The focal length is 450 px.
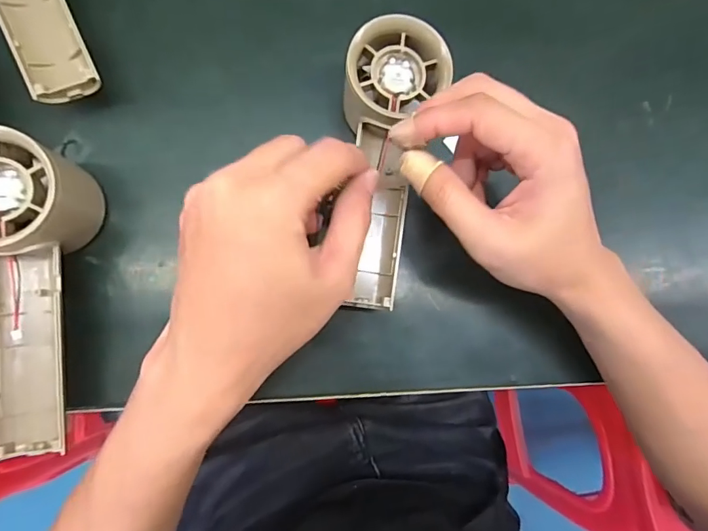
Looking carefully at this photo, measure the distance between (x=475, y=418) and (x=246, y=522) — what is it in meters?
0.25

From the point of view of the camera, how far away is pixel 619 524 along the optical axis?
669mm

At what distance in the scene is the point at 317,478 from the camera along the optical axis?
0.45 metres

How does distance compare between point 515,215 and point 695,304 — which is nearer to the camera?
point 515,215

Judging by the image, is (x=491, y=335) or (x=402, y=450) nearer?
(x=491, y=335)

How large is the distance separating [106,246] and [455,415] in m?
0.36

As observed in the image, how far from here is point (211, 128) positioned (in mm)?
296

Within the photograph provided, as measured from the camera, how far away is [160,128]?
0.952 ft

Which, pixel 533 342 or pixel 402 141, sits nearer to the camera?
pixel 402 141

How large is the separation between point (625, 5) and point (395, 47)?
0.689 feet

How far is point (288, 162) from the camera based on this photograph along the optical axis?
18.7 cm

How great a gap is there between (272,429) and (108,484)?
0.23 metres

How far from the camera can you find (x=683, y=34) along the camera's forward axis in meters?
0.33

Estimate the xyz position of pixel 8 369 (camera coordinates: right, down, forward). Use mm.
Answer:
(-173, 52, 243)

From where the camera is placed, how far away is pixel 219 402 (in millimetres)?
200

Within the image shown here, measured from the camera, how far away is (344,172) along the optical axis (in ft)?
0.66

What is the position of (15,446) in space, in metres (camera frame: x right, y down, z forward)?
(-0.169, 0.091, 0.241)

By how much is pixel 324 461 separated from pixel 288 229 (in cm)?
33.5

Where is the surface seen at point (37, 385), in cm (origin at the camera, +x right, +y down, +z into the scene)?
(-16.3, 6.2, 24.9)

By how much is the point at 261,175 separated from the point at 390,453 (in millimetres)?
358

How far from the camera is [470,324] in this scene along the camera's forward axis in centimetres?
30.8

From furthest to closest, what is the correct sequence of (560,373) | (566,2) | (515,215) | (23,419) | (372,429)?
(372,429), (566,2), (560,373), (23,419), (515,215)

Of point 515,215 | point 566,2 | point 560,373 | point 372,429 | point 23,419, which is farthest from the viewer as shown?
point 372,429
